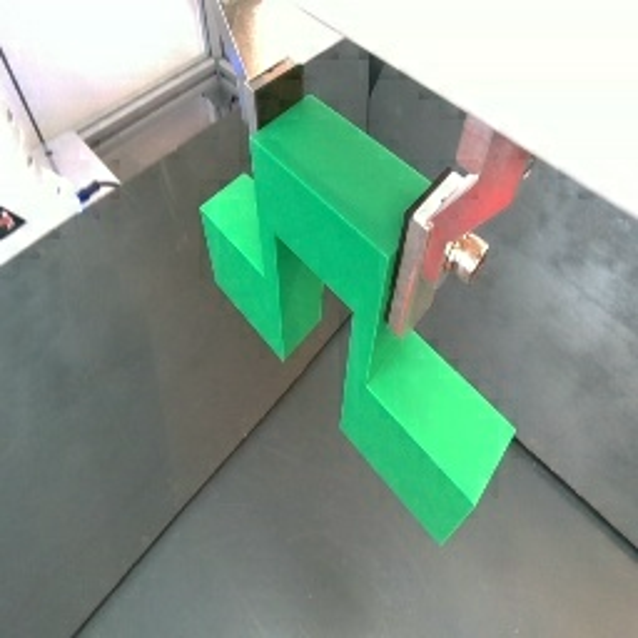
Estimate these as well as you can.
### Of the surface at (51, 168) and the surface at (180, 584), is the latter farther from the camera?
No.

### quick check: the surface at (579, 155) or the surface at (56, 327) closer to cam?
The surface at (579, 155).

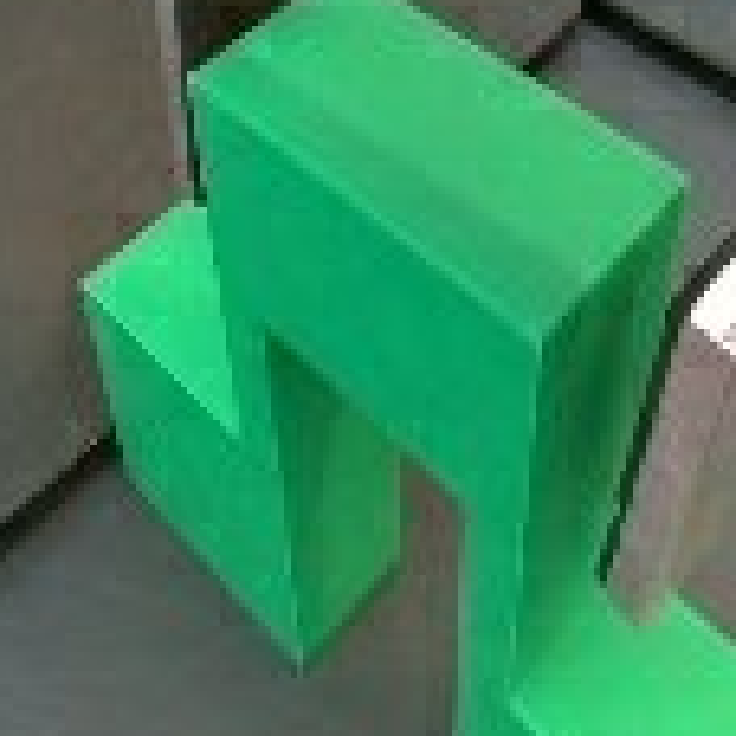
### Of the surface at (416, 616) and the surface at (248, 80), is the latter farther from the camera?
No.

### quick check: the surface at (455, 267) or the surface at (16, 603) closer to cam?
The surface at (455, 267).

